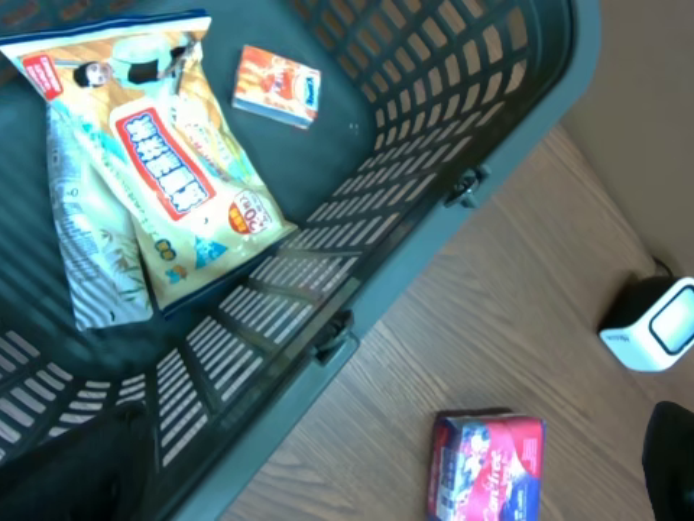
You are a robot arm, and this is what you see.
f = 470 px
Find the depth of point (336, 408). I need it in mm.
About 495 mm from the camera.
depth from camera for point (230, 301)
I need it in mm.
Around 396 mm.
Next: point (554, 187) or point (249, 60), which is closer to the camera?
The closer one is point (249, 60).
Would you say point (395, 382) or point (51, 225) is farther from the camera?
Point (395, 382) is further away.
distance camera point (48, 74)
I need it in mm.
Around 329 mm.
